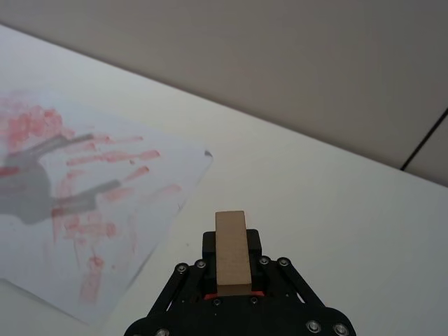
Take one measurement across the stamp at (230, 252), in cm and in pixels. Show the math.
Physical size: about 1.7 cm
Edges: (215, 253), (248, 252)
Apparent size = sqrt((248 - 215)^2 + (253 - 252)^2) = 33 px
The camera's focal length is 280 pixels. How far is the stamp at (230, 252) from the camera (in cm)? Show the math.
Depth = focal length * physical size / apparent size = 280 * 1.7 / 33 = 14.4 cm
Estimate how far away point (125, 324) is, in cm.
19.8
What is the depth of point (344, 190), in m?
0.316
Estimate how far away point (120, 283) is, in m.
0.217
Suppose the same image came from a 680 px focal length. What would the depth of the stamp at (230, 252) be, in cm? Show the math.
Depth = focal length * physical size / apparent size = 680 * 1.7 / 33 = 35.0 cm
